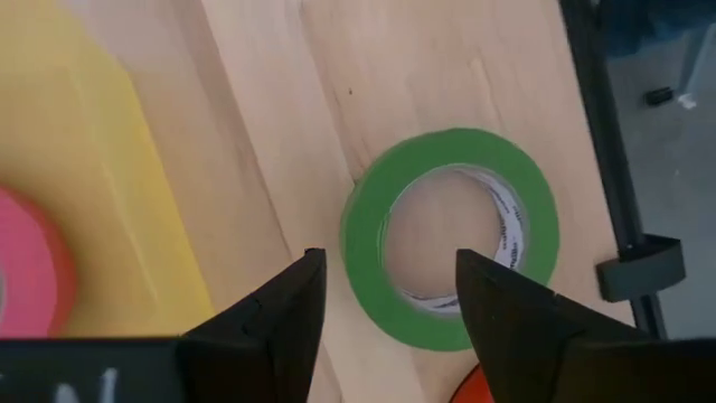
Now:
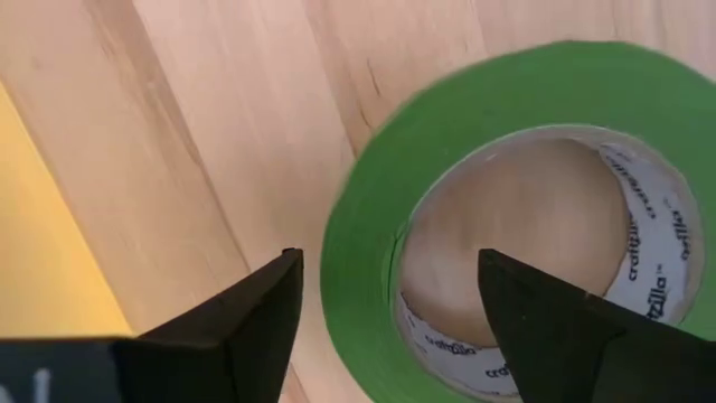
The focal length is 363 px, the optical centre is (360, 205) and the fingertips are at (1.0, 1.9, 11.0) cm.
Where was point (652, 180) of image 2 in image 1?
[505, 193]
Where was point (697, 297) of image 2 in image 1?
[529, 248]
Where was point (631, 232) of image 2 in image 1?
[501, 223]
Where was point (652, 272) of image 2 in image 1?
[511, 241]
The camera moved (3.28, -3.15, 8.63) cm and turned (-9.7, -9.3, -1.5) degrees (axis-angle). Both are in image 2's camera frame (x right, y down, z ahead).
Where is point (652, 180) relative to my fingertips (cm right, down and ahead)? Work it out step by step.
In image 1: (505, 193)
Lens distortion: small
Without the rotation = (505, 193) rotated by (9.7, 9.3, 1.5) degrees = (584, 132)
Parallax in x = 584 - 652 = -68 px
Pixels from centre = 584 - 360 = 224 px
Depth = (focal length * move right - pixels from centre * move ahead) / parallax = (363 * 3.28 - 224 * 8.63) / (-68) = (1190.64 - 1933.12) / (-68) = -742.48 / (-68) = 10.9 cm
Right of the camera = (x - centre x) * depth / focal length = (652 - 360) * 10.9 / 363 = 8.8 cm
Down from the camera = (y - centre y) * depth / focal length = (180 - 205) * 10.9 / 363 = -0.8 cm
From the fingertips = (right, down, depth) - fingertips = (8.8, -0.8, 10.9) - (1.0, 1.9, 11.0) = (7.8, -2.7, -0.1) cm
Between the fingers? no
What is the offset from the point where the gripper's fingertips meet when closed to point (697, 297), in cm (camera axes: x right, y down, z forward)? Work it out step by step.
In image 1: (529, 248)
Lens distortion: small
Without the rotation = (529, 248) rotated by (9.7, 9.3, 1.5) degrees = (605, 193)
Parallax in y = 193 - 297 = -104 px
Pixels from centre = 193 - 205 = -12 px
Depth = (focal length * move down - pixels from centre * move ahead) / parallax = (363 * (-3.15) - (-12) * 8.63) / (-104) = (-1143.45 - (-103.56)) / (-104) = -1039.89 / (-104) = 10.0 cm
Right of the camera = (x - centre x) * depth / focal length = (697 - 360) * 10.0 / 363 = 9.3 cm
Down from the camera = (y - centre y) * depth / focal length = (297 - 205) * 10.0 / 363 = 2.5 cm
From the fingertips = (right, down, depth) - fingertips = (9.3, 2.5, 10.0) - (1.0, 1.9, 11.0) = (8.3, 0.6, -1.0) cm
Between the fingers? no
